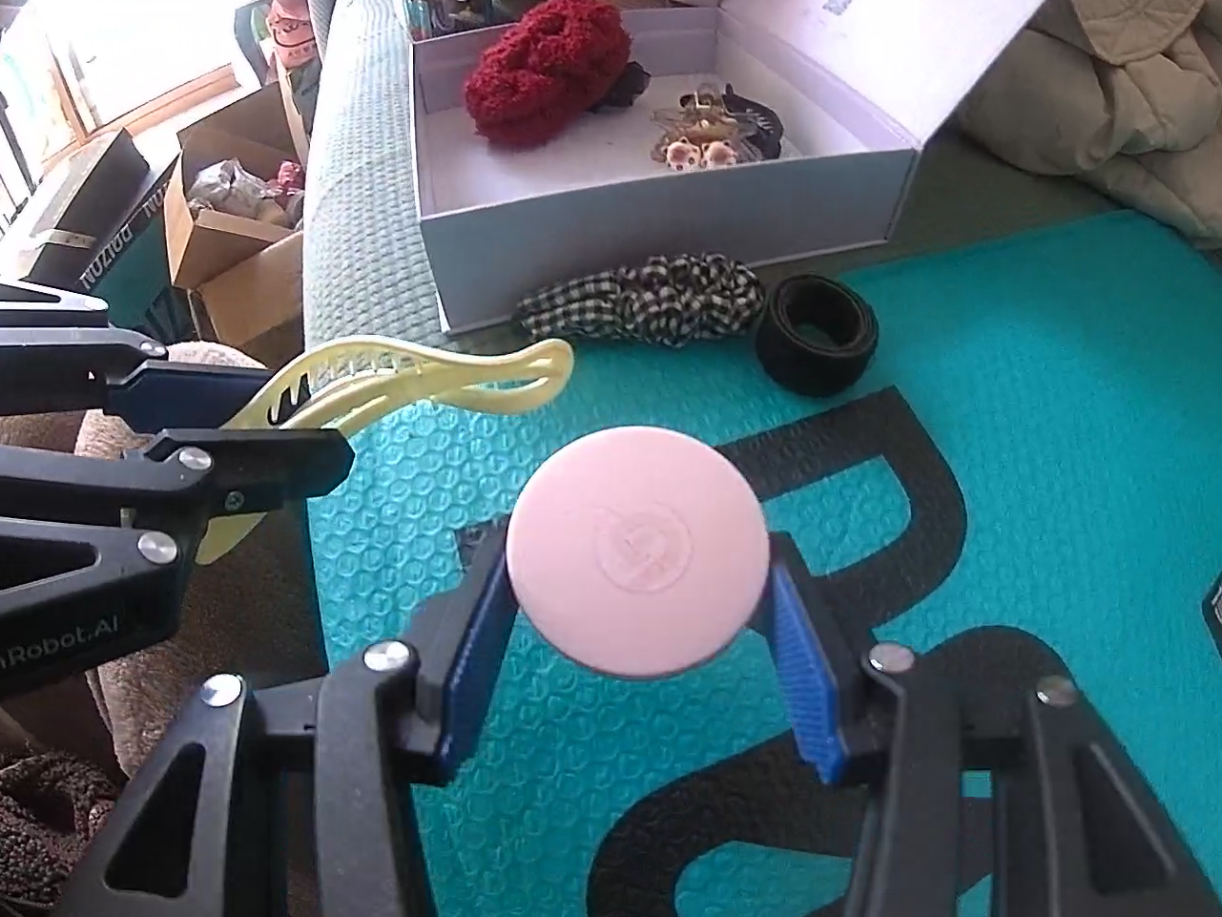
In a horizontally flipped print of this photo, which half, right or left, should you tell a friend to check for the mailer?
Left.
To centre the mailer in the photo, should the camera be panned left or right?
Right.
